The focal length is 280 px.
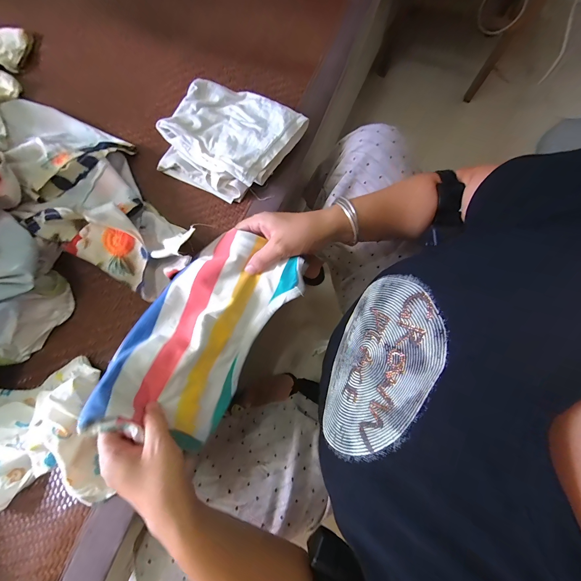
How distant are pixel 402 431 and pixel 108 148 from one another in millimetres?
535

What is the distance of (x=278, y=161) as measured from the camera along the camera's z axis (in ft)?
1.422

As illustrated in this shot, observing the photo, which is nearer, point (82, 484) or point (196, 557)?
point (196, 557)

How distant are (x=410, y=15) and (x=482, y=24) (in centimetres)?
25.1

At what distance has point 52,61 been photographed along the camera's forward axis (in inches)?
21.04

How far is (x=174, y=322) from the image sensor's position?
34.6 cm

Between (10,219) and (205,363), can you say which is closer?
(205,363)

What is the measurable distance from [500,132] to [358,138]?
1.503m

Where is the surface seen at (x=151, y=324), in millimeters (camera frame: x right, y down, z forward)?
(-168, 41, 338)

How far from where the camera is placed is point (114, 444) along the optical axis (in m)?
0.272

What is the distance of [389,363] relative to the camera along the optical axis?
24.7cm

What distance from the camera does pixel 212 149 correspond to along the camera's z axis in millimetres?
421

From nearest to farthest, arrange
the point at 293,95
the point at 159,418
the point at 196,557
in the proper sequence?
the point at 196,557 → the point at 159,418 → the point at 293,95

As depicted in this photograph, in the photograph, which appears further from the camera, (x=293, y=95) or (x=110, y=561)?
(x=293, y=95)

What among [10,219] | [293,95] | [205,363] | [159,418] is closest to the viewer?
[159,418]

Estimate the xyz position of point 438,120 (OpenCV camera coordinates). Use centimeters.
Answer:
(77.8, -89.7, 147.0)

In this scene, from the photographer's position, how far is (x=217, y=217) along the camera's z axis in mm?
435

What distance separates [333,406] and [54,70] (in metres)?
0.773

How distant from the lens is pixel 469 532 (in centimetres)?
15.0

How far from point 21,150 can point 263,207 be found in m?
0.363

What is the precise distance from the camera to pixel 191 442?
316 mm

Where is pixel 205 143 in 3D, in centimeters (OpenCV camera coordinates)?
(-12.8, -22.2, 42.0)

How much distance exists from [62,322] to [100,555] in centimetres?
28.6
